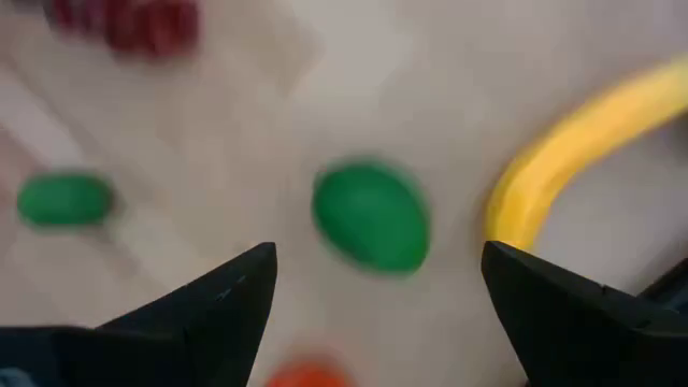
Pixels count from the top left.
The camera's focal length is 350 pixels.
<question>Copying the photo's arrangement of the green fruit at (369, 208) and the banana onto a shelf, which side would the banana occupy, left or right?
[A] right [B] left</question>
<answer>A</answer>
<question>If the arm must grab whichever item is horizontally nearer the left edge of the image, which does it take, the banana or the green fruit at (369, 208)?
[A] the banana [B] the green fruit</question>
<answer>B</answer>
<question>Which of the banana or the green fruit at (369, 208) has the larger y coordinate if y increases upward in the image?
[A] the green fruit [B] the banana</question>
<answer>B</answer>
